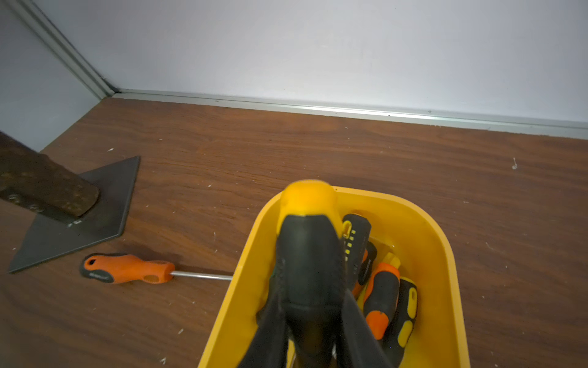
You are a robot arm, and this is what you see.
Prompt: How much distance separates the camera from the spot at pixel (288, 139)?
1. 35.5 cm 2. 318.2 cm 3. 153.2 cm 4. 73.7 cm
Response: 1.

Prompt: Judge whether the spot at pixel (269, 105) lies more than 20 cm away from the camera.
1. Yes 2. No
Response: 1.

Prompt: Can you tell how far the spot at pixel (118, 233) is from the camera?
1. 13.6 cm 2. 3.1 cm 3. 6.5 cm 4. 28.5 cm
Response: 4.

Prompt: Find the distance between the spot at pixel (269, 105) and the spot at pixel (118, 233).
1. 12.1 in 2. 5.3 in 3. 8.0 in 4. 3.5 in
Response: 1.

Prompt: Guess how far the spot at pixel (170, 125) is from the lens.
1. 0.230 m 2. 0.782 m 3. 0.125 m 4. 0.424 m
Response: 4.

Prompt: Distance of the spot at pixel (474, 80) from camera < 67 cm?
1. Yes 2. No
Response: 1.

